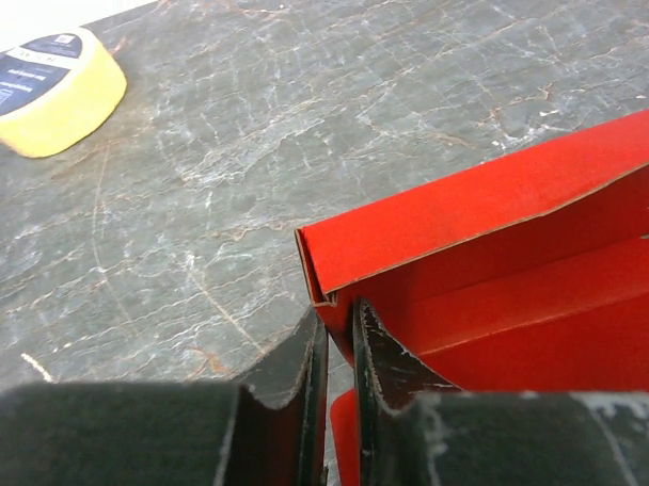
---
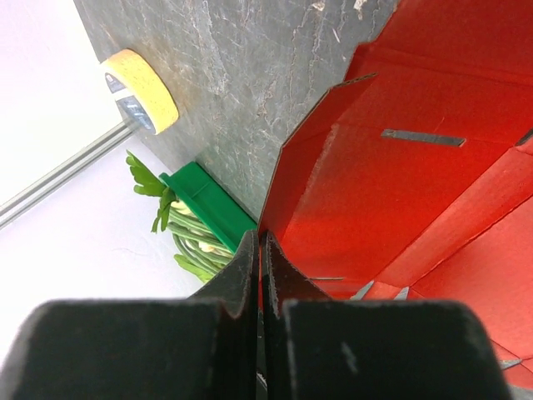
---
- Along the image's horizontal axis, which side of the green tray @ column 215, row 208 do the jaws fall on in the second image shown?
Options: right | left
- right
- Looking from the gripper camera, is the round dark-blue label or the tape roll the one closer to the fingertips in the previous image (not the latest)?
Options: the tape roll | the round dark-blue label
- the tape roll
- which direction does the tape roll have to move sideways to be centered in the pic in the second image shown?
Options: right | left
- right
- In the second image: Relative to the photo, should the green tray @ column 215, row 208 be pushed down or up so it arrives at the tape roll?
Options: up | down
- up
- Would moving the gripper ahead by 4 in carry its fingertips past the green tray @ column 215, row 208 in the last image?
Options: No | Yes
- No
